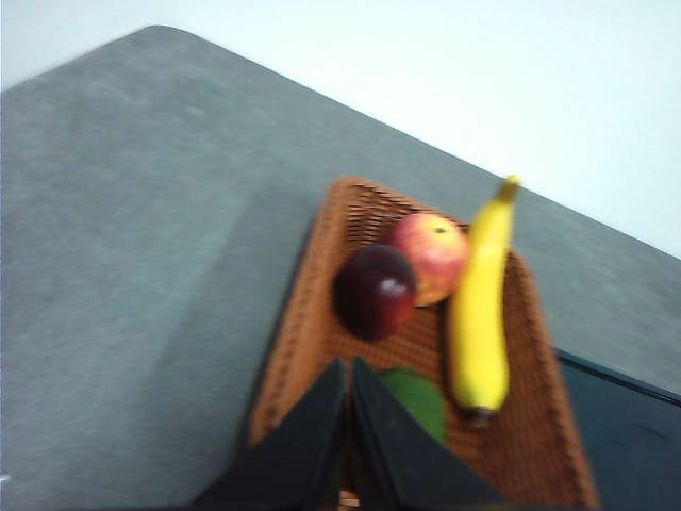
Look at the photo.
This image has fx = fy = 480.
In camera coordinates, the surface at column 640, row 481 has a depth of 0.38 metres.
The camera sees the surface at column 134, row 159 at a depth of 0.42 metres.
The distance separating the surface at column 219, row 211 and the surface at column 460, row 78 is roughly 0.43 metres.
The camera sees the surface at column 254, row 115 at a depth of 0.58 metres.
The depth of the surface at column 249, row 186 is 0.47 metres.
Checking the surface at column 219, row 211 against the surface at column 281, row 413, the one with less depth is the surface at column 281, row 413.
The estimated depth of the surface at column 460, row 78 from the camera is 0.68 metres.
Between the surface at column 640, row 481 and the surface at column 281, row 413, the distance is 0.32 metres.
